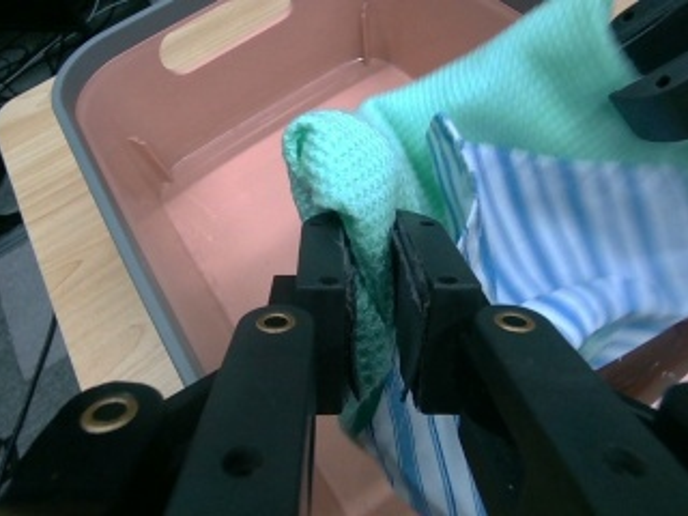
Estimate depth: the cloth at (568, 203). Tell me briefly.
13.9 centimeters, roughly.
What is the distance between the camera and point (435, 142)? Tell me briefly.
13.2 centimeters.
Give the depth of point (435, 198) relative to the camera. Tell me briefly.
I'd estimate 13.2 centimeters.
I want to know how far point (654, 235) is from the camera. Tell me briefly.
13.9 centimeters or so.
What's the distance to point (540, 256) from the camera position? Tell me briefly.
Approximately 13.6 centimeters.
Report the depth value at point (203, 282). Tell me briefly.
Around 24.8 centimeters.
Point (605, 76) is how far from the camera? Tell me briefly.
11.6 centimeters, roughly.
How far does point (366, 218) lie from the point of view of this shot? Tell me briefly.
It's 9.2 centimeters away.
